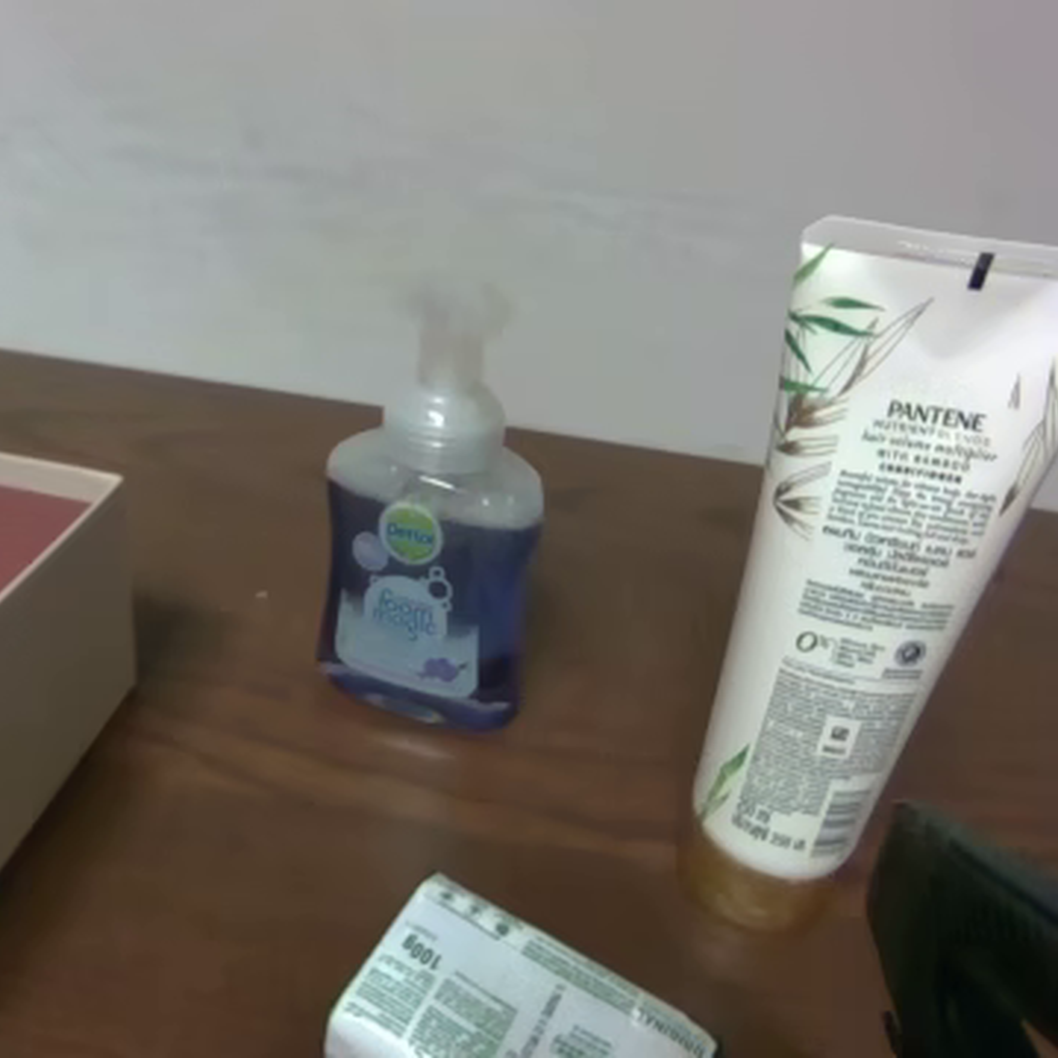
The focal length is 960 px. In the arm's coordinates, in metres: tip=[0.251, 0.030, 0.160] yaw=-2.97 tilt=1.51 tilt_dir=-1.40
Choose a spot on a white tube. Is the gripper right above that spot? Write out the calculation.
White tube: pixel (953, 333)
Going straight down, the gripper lands: below the picture
Gap right in the picture ≈ 0.127 m
Gap up in the picture ≈ 0.146 m
Picture right, in the arm's axes = (cos(yaw), sin(yaw)) = (cos(-2.97), sin(-2.97)) = (-0.985, -0.171)
Picture up, in the arm's axes = (-sin(yaw), cos(yaw)) = (0.171, -0.985)
Move = gap right · picture right + gap up · picture up = 0.127 · (-0.985, -0.171) + 0.146 · (0.171, -0.985) = (-0.100, -0.166) m
Goal = tip + move = (0.251, 0.030) + (-0.100, -0.166) = (0.151, -0.136) m
Length of the move = √((-0.100)² + (-0.166)²) = 0.194 m
Lined up (within 0.02 m)? 0.194 ≥ 0.02, so no
